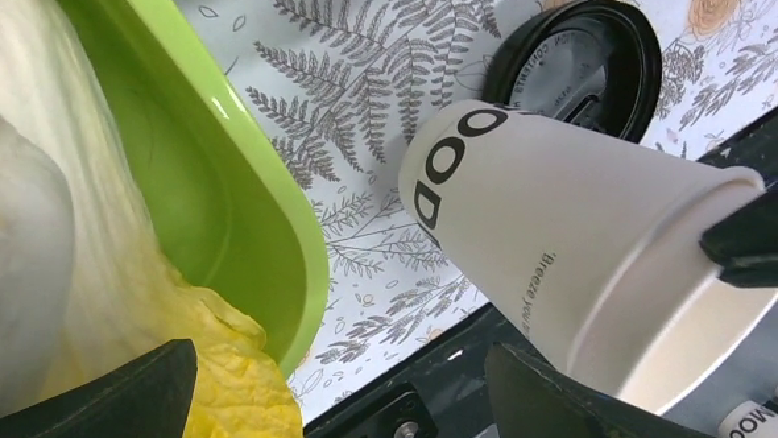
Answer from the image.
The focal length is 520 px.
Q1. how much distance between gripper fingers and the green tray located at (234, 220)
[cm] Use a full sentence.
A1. The Euclidean distance from the gripper fingertips to the green tray located at (234, 220) is 9.6 cm.

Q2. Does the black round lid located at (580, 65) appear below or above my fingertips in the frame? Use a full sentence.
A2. In the frame, the black round lid located at (580, 65) is above the fingertips.

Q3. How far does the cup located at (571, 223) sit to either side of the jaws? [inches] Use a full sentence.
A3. The side offset from the fingertips to the cup located at (571, 223) works out to 2.7 in to the right.

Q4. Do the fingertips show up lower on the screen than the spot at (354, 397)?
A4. No.

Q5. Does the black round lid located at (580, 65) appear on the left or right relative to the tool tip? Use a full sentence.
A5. To center on the black round lid located at (580, 65), the arm must translate right.

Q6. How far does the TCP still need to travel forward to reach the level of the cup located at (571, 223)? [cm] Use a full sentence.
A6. The forward offset of the cup located at (571, 223) from the gripper's fingertips along the gripper's pointing direction is 3.2 cm.

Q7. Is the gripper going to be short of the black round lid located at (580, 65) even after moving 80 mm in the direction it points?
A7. yes

